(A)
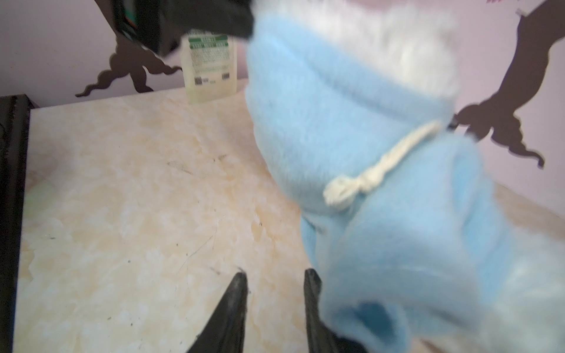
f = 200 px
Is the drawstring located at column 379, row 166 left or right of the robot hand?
Right

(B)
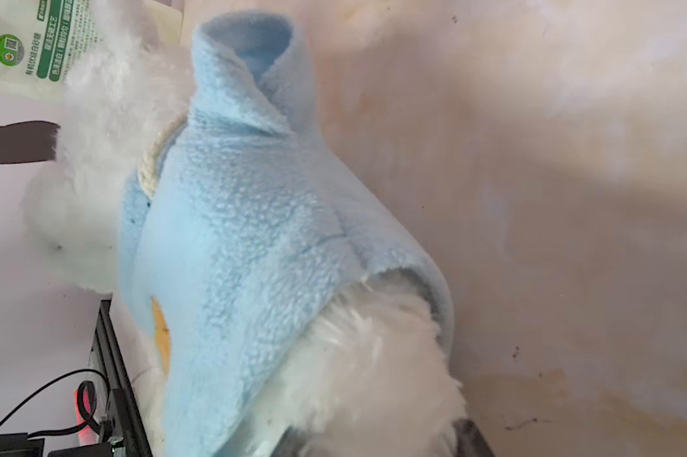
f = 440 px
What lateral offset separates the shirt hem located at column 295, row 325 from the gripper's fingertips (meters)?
Left: 0.016 m

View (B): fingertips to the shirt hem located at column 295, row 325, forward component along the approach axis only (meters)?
0.009 m

